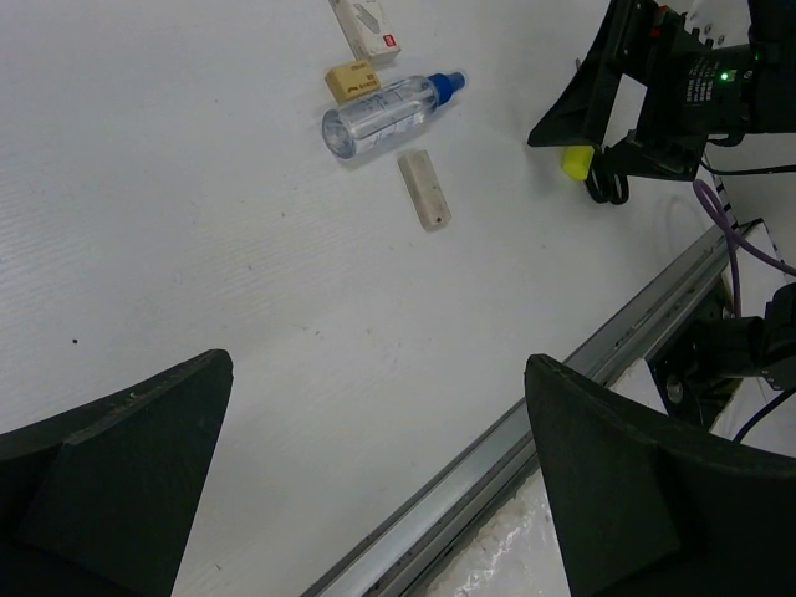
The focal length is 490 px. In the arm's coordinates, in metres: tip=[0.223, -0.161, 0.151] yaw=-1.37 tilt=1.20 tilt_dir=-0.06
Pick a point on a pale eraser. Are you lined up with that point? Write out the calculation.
Pale eraser: pixel (416, 167)
Where the gripper would land, going straight down: (239, 388)
Gap right in the image ≈ 0.105 m
Gap up in the image ≈ 0.157 m
Image right, in the arm's axes = (cos(yaw), sin(yaw)) = (cos(-1.37), sin(-1.37)) = (0.199, -0.980)
Image up, in the arm's axes = (-sin(yaw), cos(yaw)) = (0.980, 0.199)
Move = gap right × image right + gap up × image up = 0.105 × (0.199, -0.980) + 0.157 × (0.980, 0.199) = (0.175, -0.072) m
Target = tip + move = (0.223, -0.161) + (0.175, -0.072) = (0.398, -0.233) m
Length of the move = √(0.175² + (-0.072)²) = 0.189 m
Lined up (within 0.02 m)? 0.189 ≥ 0.02, so no
